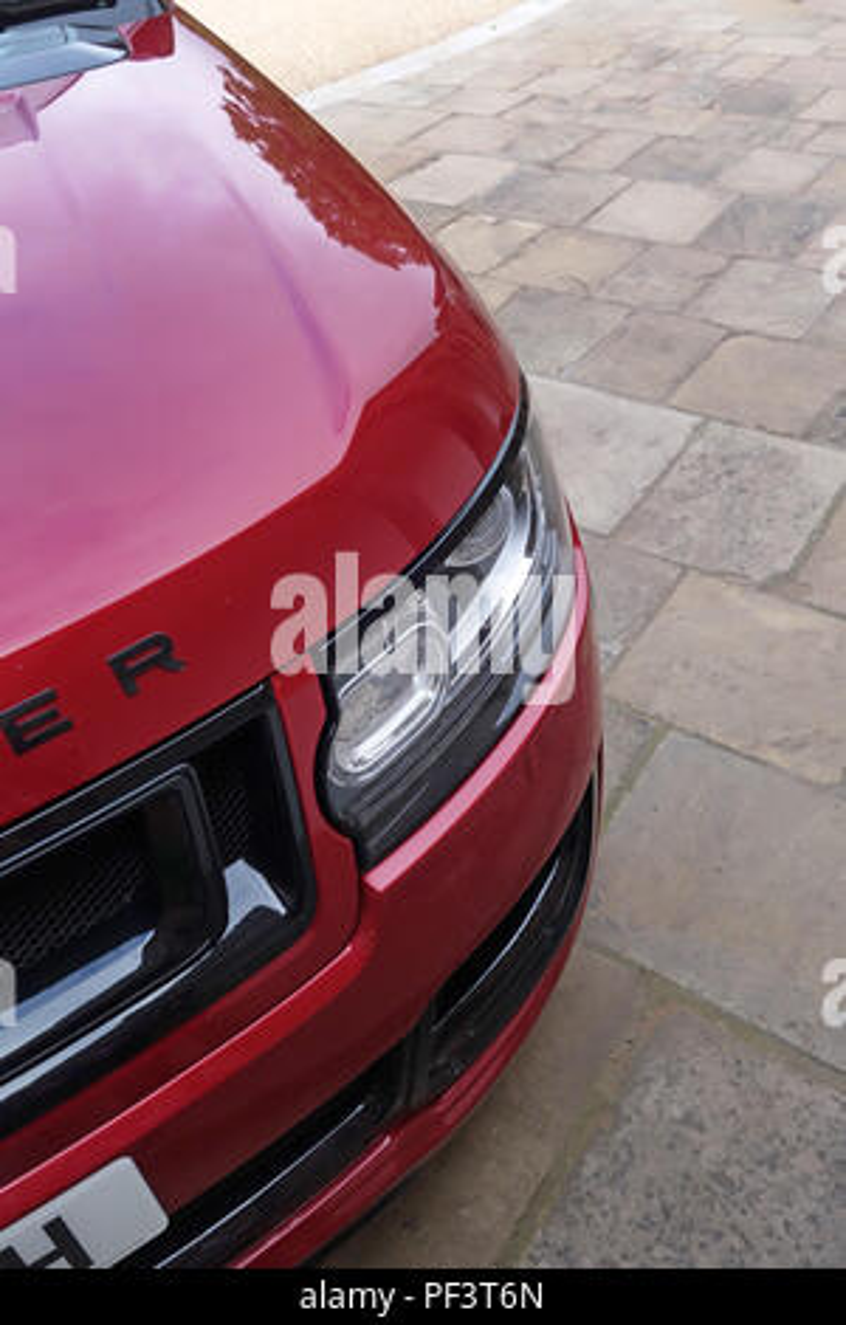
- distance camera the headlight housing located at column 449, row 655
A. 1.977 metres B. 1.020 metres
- A.
